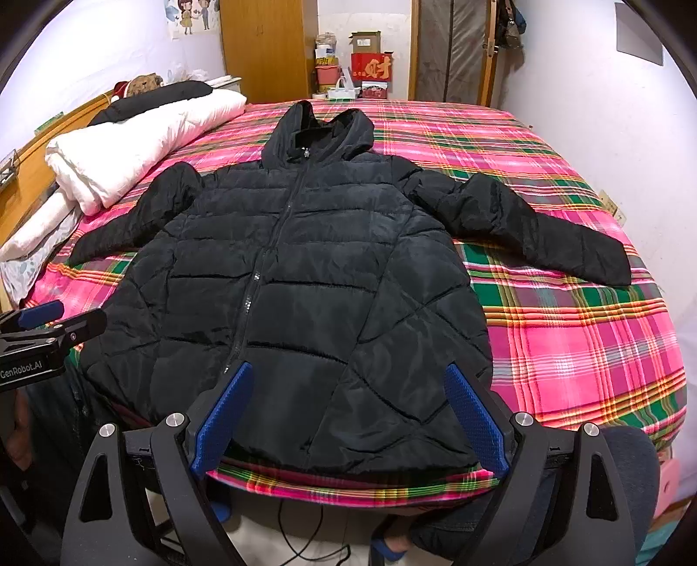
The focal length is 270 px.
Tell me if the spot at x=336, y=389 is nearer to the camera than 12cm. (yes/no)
No

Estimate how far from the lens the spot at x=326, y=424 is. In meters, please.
0.206m

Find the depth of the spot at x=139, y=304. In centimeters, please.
28.1cm

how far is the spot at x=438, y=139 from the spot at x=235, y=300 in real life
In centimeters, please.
73.3cm

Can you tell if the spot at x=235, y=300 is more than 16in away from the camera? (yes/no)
No

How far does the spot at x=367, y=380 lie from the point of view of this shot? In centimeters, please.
22.8cm

